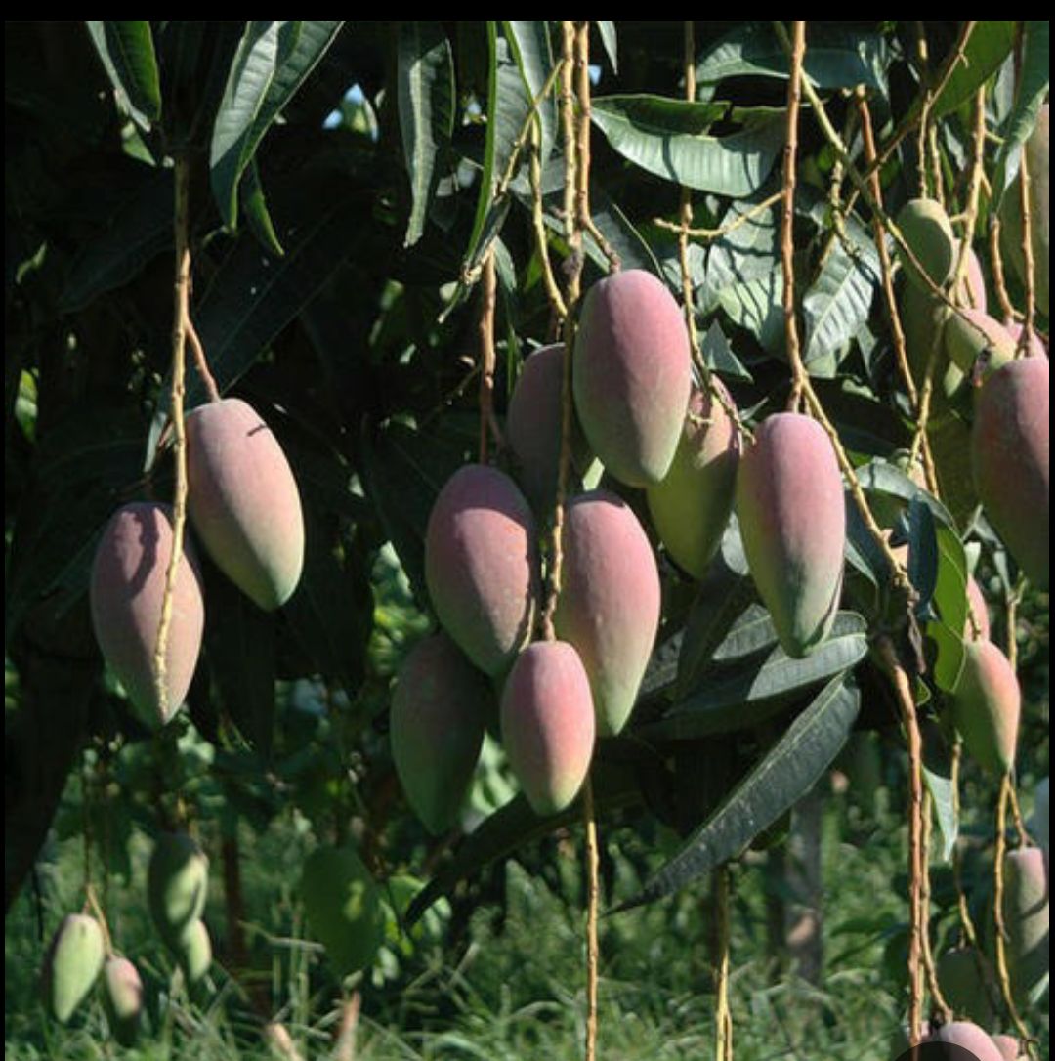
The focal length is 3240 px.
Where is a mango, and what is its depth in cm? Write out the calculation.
Position in the image: (609, 601)
Opposite edges: (600, 490), (616, 732)
Size in the image = √((616 − 600)² + (732 − 490)²) = 243 px
Physical size ≈ 11.7 cm
Depth = focal length × physical size / size in the image = 3240 × 11.7 / 243 = 156.0 cm
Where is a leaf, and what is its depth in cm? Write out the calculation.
Position in the image: (762, 790)
Opposite edges: (617, 912), (858, 693)
Size in the image = √((858 − 617)² + (912 − 693)²) = 326 px
Physical size ≈ 17.0 cm
Depth = focal length × physical size / size in the image = 3240 × 17.0 / 326 = 169.0 cm
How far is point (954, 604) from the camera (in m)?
1.765
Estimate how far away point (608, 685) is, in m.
1.561
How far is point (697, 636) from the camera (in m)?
1.741
